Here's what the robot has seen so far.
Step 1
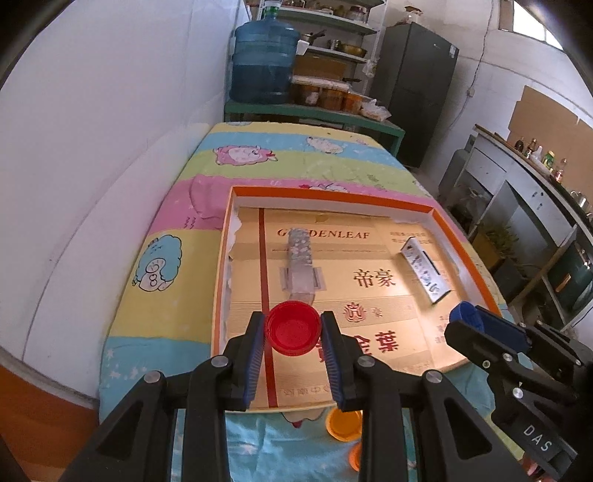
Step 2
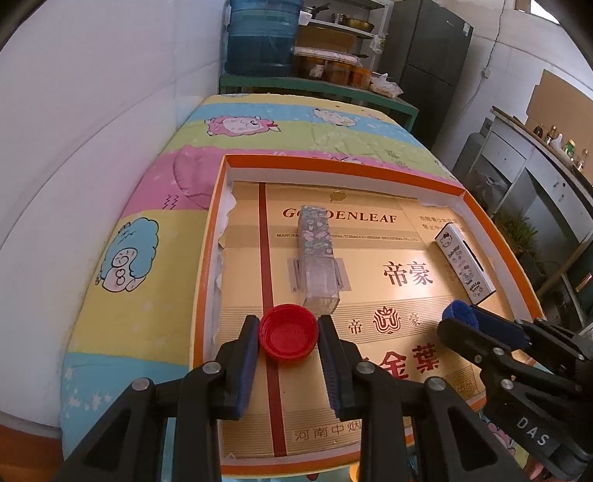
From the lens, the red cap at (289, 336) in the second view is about 0.122 m away.
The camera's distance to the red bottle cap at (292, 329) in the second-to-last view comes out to 0.124 m.
